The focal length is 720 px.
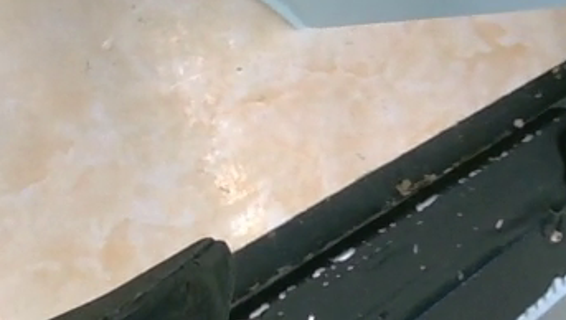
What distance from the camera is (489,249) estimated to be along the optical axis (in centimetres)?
45.3

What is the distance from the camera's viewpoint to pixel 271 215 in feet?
1.23

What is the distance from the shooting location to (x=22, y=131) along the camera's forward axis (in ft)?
1.03

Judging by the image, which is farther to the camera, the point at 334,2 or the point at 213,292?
the point at 334,2

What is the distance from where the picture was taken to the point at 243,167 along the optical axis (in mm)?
364

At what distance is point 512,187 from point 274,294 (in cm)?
18.0

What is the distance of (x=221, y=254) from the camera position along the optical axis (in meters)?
0.15

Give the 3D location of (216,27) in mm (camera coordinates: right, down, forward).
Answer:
(-29, -62, 348)

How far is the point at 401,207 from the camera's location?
41.8 cm

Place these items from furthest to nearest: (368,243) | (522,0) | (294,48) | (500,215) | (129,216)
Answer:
(500,215) > (368,243) > (294,48) > (129,216) > (522,0)

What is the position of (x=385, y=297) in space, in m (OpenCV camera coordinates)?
(0.061, 0.081, 0.417)

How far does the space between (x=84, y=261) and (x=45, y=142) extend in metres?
0.06

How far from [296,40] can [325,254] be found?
117 mm

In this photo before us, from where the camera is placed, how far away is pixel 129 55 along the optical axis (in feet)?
1.09

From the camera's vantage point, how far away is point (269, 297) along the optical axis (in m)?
0.38

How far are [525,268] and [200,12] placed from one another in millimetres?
278

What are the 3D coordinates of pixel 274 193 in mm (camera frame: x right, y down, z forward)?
(-3, 17, 376)

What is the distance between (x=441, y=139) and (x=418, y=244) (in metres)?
0.07

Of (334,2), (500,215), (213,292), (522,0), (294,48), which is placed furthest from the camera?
(500,215)

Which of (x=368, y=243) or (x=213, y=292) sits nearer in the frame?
(x=213, y=292)

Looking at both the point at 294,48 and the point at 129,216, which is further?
the point at 294,48

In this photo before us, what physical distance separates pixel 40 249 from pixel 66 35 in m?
0.09

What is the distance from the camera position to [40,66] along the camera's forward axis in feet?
1.03
